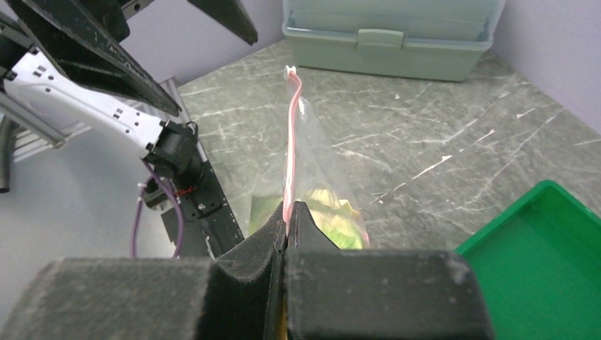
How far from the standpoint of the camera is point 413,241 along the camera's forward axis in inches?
21.25

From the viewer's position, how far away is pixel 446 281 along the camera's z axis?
32 mm

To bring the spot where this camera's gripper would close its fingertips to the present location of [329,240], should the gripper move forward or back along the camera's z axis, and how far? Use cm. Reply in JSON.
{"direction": "back", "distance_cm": 5.7}

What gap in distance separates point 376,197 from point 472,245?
0.591ft

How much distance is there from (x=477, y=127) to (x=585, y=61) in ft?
0.696

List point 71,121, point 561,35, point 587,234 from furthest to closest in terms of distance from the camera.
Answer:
point 71,121
point 561,35
point 587,234

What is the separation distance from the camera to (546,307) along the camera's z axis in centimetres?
47.2

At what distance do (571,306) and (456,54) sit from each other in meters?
0.478

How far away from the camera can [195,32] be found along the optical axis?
726mm

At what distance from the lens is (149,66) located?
0.743 metres

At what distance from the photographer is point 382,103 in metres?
0.689

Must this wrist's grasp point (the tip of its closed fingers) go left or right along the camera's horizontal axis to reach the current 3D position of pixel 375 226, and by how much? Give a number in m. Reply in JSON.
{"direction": "right", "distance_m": 0.133}

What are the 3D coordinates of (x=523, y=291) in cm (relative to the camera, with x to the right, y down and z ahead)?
(34.6, 19.6, 48.4)

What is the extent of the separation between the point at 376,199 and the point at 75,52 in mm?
497

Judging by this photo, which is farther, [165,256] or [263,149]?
[263,149]

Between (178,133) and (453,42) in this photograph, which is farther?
(453,42)

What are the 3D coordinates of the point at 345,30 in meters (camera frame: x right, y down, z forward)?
(0.083, -0.289, 0.642)

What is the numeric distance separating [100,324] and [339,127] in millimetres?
655

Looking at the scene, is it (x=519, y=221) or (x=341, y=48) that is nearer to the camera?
(x=519, y=221)

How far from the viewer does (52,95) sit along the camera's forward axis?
0.422 metres

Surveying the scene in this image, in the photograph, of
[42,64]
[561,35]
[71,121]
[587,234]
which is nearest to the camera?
[42,64]

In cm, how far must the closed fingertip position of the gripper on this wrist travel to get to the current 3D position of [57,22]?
16.3

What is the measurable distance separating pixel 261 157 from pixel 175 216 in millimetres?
205

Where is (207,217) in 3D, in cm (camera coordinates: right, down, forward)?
(-19.0, 9.5, 59.2)

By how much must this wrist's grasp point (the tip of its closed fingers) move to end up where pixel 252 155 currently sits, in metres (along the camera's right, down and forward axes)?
(-0.108, -0.047, 0.506)

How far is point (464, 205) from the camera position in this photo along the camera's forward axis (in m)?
0.561

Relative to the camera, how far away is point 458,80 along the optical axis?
0.689 m
